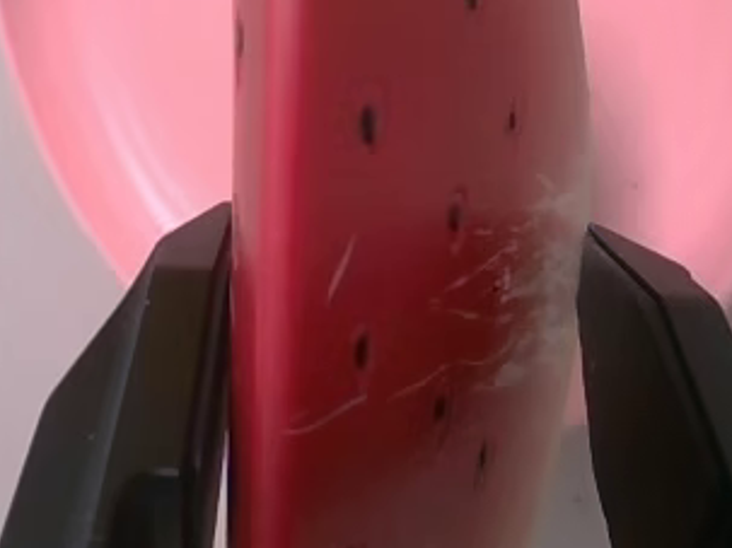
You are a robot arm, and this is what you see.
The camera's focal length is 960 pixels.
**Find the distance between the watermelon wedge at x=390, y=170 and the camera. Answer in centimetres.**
8.9 cm

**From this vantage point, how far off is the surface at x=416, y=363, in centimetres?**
10.0 cm

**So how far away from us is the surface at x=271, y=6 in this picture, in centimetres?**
7.5 cm

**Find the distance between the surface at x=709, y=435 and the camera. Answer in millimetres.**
90 mm

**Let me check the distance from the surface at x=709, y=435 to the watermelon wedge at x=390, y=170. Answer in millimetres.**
38 mm

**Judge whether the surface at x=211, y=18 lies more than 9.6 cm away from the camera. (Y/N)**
Y

